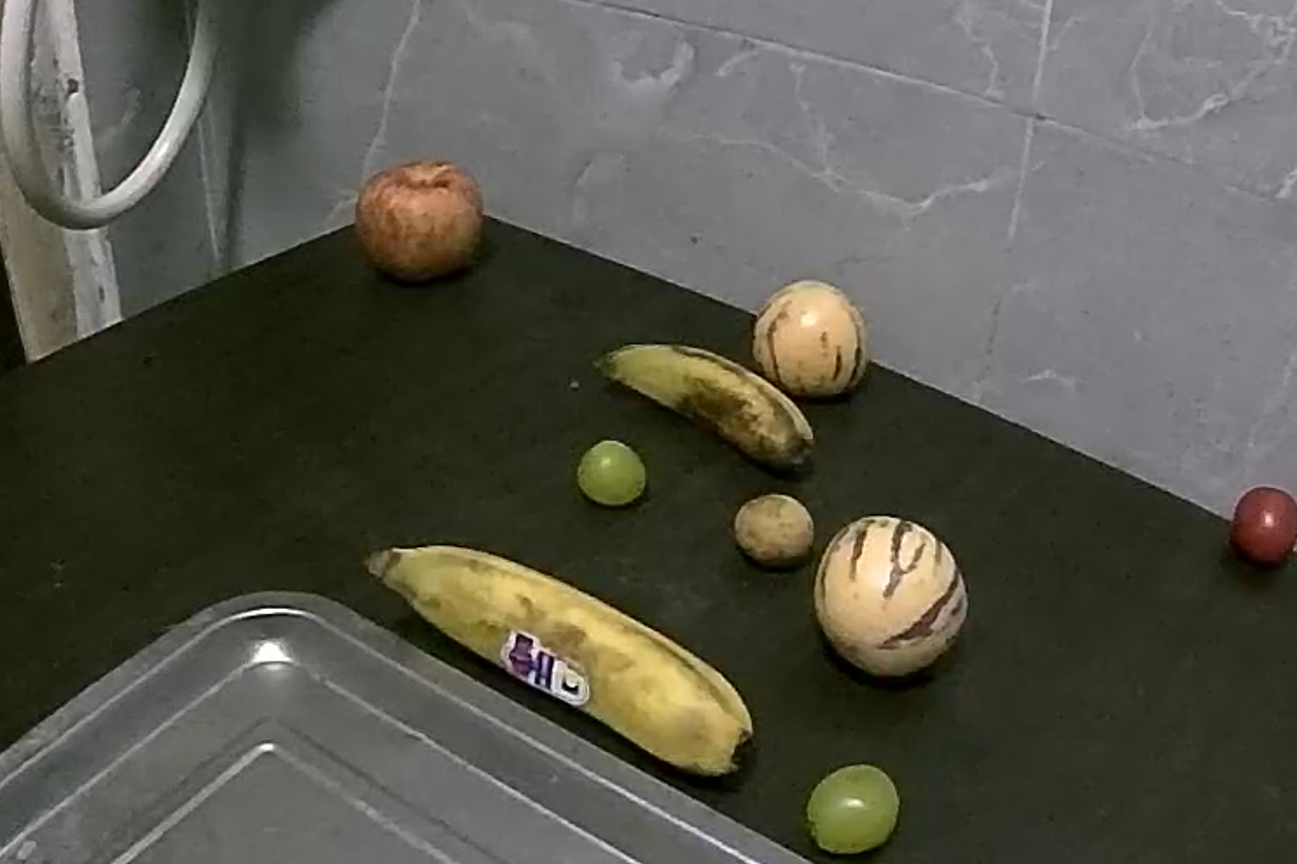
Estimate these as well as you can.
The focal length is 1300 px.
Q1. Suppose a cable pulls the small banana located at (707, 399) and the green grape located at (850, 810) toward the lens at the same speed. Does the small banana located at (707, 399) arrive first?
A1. no

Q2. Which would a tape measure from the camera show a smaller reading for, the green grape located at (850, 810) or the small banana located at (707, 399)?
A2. the green grape

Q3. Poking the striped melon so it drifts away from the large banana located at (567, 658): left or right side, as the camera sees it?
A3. left

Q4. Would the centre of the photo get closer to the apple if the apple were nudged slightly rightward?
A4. yes

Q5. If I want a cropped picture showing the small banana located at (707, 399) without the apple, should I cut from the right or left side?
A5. left

